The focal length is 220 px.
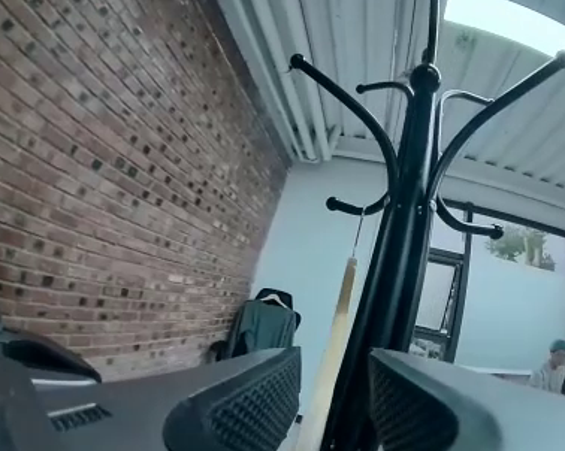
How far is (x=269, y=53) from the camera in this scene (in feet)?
4.304

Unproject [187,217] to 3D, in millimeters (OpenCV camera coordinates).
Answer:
(-559, -49, 1329)

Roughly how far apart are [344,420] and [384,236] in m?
0.168

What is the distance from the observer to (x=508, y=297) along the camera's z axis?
1.576m

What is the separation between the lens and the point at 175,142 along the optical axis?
112.8 centimetres

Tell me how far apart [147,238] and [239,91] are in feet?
3.558

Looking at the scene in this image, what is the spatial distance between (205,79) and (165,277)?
3.676ft

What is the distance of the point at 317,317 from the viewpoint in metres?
1.949

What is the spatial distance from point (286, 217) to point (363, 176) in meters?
0.920

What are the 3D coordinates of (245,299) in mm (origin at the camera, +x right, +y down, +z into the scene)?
(-369, 712, 2166)

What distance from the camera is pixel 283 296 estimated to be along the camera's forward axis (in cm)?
199.8

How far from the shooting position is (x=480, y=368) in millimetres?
1489

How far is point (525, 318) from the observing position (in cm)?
143.2

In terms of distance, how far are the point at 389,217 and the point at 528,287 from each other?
2.935 metres

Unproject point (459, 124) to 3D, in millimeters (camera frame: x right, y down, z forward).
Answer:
(1533, -939, 1529)

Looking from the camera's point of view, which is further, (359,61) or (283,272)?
(283,272)

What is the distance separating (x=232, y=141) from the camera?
1.531 metres

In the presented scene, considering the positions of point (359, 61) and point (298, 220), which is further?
point (298, 220)

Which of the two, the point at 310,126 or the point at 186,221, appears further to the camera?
the point at 310,126

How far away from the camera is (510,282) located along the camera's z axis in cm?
161.2

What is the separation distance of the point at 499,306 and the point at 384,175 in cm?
192.1
